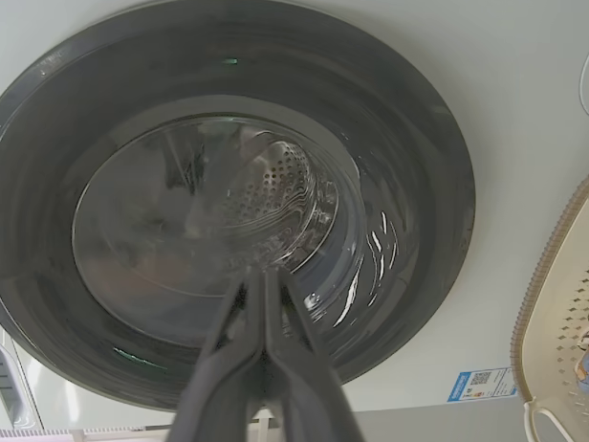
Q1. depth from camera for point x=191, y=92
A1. 37.0 centimetres.

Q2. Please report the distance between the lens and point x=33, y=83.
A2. 32.7 centimetres.

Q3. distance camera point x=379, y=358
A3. 57.0 centimetres.

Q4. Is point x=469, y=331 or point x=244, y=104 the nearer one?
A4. Point x=244, y=104.

